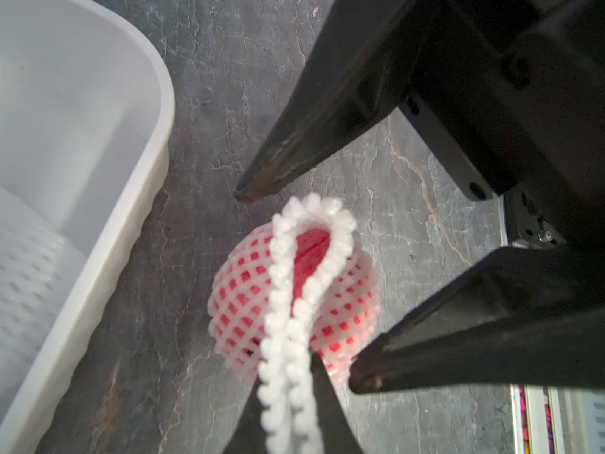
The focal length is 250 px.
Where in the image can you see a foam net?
[338, 314]

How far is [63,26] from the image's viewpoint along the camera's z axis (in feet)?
0.395

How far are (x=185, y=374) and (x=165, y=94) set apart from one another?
0.474 ft

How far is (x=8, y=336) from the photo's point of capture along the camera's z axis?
100 millimetres

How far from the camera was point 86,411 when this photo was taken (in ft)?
0.423

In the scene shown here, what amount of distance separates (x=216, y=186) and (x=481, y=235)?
9.94 inches

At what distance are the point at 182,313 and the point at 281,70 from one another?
0.202m

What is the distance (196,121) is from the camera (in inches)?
7.35

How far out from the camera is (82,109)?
15.6cm

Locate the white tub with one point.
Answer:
(138, 219)

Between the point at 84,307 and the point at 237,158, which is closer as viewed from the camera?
the point at 84,307

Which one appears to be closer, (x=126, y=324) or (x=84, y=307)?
(x=84, y=307)

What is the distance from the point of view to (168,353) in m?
0.148

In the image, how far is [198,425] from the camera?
14.5 cm

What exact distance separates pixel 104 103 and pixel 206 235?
104 mm

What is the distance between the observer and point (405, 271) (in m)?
0.220

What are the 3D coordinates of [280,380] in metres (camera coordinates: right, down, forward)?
(-0.007, 0.041, 0.072)

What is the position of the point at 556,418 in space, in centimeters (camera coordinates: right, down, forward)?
(22.1, 15.7, 23.9)

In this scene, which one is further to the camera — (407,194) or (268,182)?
(407,194)
